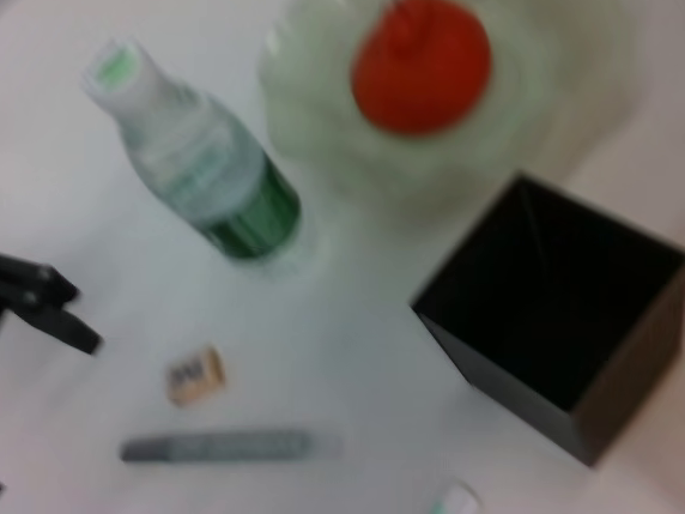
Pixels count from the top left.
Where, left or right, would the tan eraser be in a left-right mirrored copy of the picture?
Right
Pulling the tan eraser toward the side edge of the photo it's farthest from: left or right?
Right
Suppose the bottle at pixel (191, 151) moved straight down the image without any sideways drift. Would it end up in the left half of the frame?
Yes
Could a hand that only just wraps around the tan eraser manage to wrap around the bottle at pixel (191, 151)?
No
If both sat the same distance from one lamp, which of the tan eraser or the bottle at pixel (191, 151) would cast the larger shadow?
The bottle
